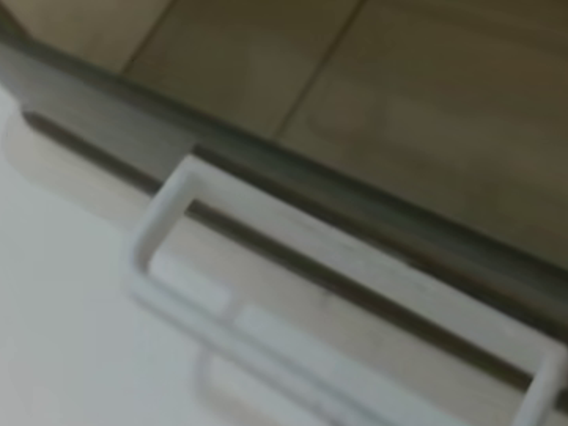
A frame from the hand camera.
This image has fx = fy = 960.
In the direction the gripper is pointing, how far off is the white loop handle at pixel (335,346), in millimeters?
Approximately 149 millimeters.

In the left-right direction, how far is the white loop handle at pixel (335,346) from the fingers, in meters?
0.03 meters to the right to line up with the white loop handle at pixel (335,346).

